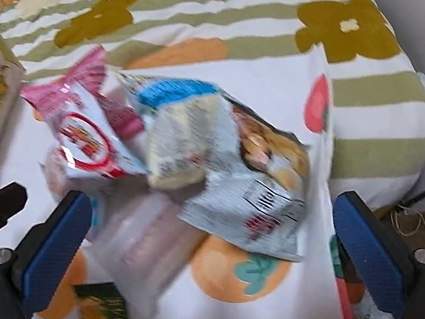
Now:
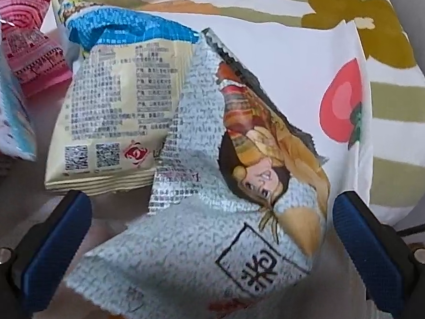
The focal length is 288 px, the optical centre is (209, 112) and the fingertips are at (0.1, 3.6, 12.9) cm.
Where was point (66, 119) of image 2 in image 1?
[154, 148]
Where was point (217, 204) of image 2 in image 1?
[242, 176]
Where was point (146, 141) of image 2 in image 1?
[200, 152]
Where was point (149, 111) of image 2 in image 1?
[198, 136]
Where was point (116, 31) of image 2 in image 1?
[171, 95]
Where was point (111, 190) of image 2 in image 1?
[184, 183]
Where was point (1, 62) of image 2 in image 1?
[105, 124]
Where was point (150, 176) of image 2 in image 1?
[204, 171]
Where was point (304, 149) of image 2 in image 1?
[287, 141]
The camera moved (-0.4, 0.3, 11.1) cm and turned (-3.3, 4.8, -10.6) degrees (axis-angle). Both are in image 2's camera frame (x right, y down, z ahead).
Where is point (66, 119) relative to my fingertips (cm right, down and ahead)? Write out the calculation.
Match in image 1: (154, 148)
Lens distortion: too large to triangulate
Estimated depth ~ 11.7 cm
Right of the camera ~ -6.4 cm
Down from the camera ~ 0.3 cm
Offset = (right, down, depth) - fingertips = (-6.4, 0.3, 11.7) - (0.1, 3.6, 12.9) = (-6.5, -3.3, -1.2) cm
Between the fingers? no
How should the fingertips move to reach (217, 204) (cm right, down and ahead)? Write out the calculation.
Match in image 1: (242, 176)
Lens distortion: small
Corrected for the turn = (242, 176) rotated by (3.3, -4.8, 10.6) degrees = (207, 161)
Parallax in y = 161 - 204 = -43 px
Pixels from centre = 161 - 112 = 49 px
Depth = (focal length * move down - pixels from centre * move ahead) / parallax = (288 * 0.3 - 49 * 11.1) / (-43) = (86.4 - 543.9) / (-43) = -457.5 / (-43) = 10.6 cm
Right of the camera = (x - centre x) * depth / focal length = (217 - 209) * 10.6 / 288 = 0.3 cm
Down from the camera = (y - centre y) * depth / focal length = (204 - 112) * 10.6 / 288 = 3.4 cm
Offset = (right, down, depth) - fingertips = (0.3, 3.4, 10.6) - (0.1, 3.6, 12.9) = (0.2, -0.2, -2.3) cm
Between the fingers? yes
